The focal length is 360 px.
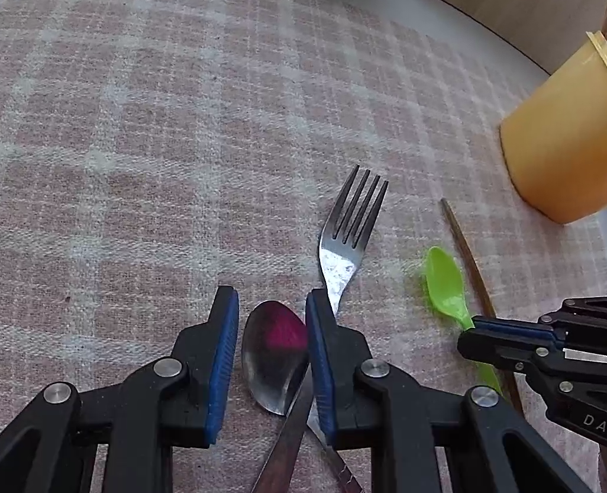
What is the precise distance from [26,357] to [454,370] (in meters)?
0.208

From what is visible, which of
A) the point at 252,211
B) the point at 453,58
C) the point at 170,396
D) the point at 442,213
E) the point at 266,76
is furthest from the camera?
the point at 453,58

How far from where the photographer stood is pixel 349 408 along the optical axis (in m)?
0.074

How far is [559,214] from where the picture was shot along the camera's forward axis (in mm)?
284

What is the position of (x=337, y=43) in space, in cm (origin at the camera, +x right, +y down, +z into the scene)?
(2.7, -14.4, 23.1)

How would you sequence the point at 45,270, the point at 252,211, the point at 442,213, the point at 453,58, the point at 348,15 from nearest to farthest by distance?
the point at 45,270, the point at 252,211, the point at 442,213, the point at 348,15, the point at 453,58

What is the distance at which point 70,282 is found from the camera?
0.389 feet

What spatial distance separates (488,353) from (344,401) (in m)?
0.134

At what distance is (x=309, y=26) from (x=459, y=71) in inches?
6.71

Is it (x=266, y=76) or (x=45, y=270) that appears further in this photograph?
(x=266, y=76)

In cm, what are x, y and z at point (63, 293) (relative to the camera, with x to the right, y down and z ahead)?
(-9.0, 2.0, 11.6)

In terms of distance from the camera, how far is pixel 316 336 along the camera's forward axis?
0.098m

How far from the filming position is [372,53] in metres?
0.245

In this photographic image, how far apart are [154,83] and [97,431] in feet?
0.521

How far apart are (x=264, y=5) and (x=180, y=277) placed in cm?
19.6

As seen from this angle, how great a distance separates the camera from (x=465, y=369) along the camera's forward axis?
0.628 ft

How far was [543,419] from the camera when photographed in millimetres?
215

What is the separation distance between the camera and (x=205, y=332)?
0.093 metres

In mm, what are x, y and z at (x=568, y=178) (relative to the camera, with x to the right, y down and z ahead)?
(220, -48, 238)

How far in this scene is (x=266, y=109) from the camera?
18.4 cm

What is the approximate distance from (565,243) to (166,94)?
37.1cm

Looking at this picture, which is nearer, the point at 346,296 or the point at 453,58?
the point at 346,296

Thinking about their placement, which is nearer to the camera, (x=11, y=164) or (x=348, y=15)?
(x=11, y=164)
